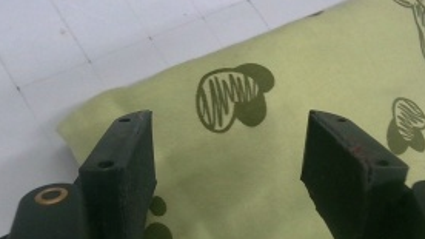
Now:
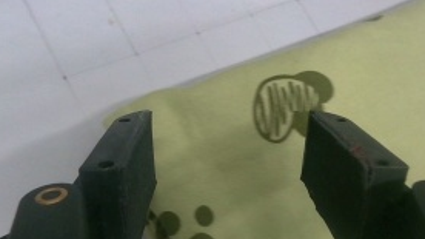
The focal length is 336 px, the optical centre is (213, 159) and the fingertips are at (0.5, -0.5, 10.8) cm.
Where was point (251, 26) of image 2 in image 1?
[203, 29]
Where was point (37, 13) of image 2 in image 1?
out of view
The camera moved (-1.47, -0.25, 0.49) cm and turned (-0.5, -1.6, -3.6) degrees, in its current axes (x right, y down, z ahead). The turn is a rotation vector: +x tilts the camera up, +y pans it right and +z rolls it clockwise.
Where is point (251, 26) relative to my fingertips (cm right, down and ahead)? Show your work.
Same point in image 1: (203, 29)
Lens distortion: small
With the camera's turn undone = (203, 29) rotated by (0.5, 1.6, 3.6) degrees = (221, 26)
Parallax in x = 221 − 251 = -30 px
Pixels from centre = 221 − 213 = 8 px
Depth = (focal length × move right − pixels from centre × move ahead) / parallax = (336 × (-1.47) − 8 × 0.49) / (-30) = (-493.92 − 3.92) / (-30) = -497.84 / (-30) = 16.6 cm
Right of the camera = (x − centre x) × depth / focal length = (251 − 213) × 16.6 / 336 = 1.9 cm
Down from the camera = (y − centre y) × depth / focal length = (26 − 159) × 16.6 / 336 = -6.6 cm
From the fingertips = (right, down, depth) − fingertips = (1.9, -6.6, 16.6) − (0.5, -0.5, 10.8) = (1.4, -6.1, 5.8) cm
If I closed now, would that point be between the fingertips? no
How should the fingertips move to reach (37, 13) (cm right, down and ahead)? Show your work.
Same point in image 1: out of view, so can't triangulate
Depth ≈ 13.3 cm
Right of the camera = (x − centre x) × depth / focal length = (37 − 213) × 13.3 / 336 = -7.0 cm
Down from the camera = (y − centre y) × depth / focal length = (13 − 159) × 13.3 / 336 = -5.8 cm
From the fingertips = (right, down, depth) − fingertips = (-7.0, -5.8, 13.3) − (0.5, -0.5, 10.8) = (-7.5, -5.3, 2.5) cm
If I closed now, would that point be between the fingertips? no
